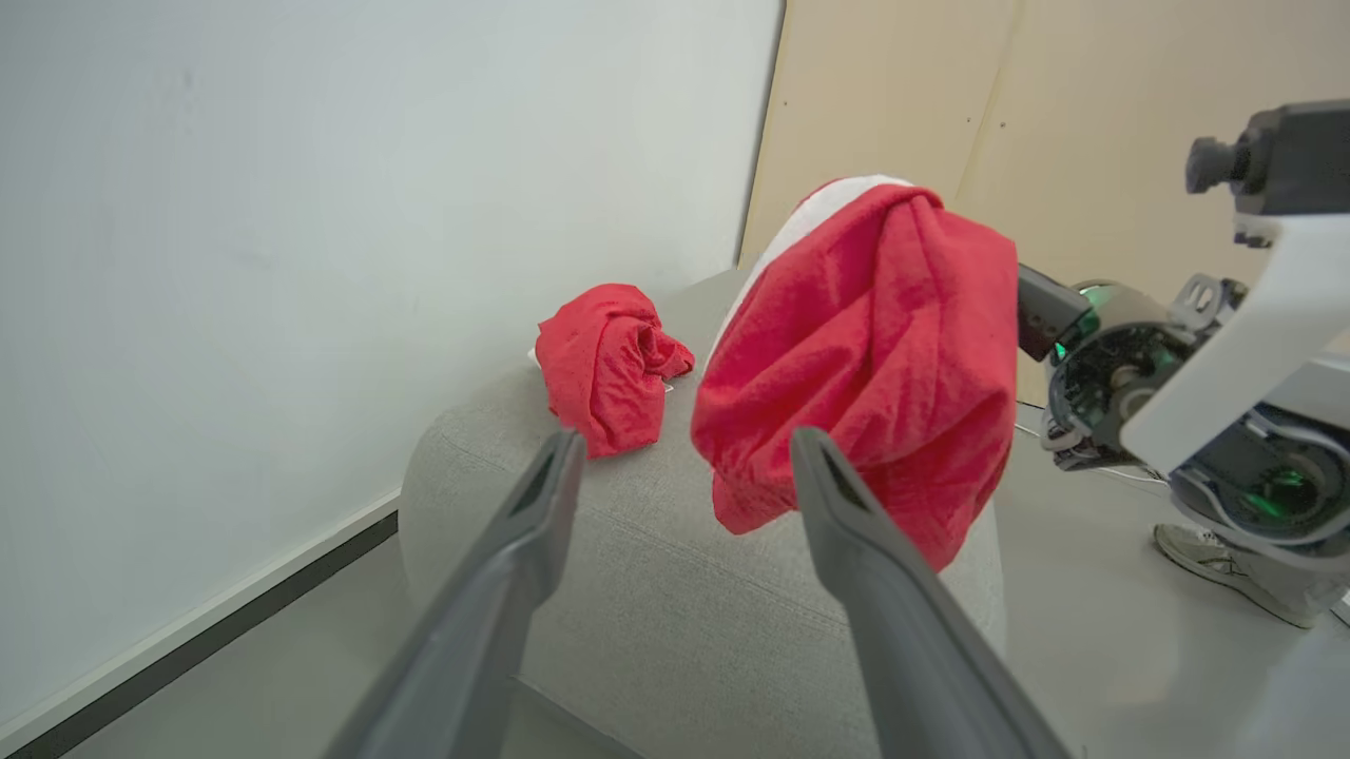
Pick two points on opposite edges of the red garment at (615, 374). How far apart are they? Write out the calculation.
Real size ≈ 14.7 cm
Edges: (562, 307), (660, 431)
Apparent size = √((660 - 562)² + (431 - 307)²) = 158 px
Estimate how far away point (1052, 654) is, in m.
0.756
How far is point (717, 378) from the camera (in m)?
0.197
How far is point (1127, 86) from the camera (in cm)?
102.2
